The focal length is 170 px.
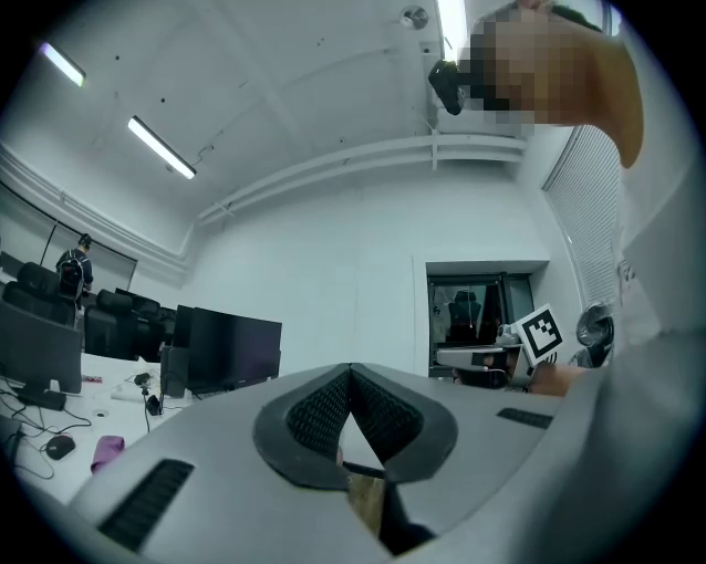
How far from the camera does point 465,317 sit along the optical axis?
133.3cm

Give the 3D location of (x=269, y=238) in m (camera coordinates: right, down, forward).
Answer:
(-1.108, -0.583, 2.046)

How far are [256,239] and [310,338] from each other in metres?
1.659

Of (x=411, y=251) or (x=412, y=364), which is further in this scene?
(x=411, y=251)

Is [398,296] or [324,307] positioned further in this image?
[324,307]

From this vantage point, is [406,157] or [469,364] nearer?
[469,364]

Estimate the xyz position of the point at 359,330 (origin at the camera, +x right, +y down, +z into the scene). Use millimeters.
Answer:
(49, 392, 1323)

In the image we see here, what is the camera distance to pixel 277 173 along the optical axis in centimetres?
163.5

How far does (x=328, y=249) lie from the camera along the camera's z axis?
5.491 feet

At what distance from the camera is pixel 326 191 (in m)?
1.978

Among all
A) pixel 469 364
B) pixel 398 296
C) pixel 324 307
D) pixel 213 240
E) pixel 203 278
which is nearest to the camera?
pixel 469 364

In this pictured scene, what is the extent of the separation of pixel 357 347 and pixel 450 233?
4.180 feet

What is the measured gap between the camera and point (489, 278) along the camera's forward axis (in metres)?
1.321

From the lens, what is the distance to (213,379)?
57.9cm

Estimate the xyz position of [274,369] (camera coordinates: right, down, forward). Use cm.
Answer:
(-52.3, 59.3, 98.6)

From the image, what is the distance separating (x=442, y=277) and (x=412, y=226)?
0.549 m

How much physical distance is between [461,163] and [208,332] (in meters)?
2.757

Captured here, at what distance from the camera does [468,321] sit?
52.04 inches

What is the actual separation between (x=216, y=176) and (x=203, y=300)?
6.941 feet

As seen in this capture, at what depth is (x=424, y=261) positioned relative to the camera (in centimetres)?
128.8

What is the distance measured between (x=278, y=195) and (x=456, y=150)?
2.452 meters

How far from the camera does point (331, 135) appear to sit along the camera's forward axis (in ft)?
5.559

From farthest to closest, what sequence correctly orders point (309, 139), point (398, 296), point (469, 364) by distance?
point (309, 139), point (398, 296), point (469, 364)
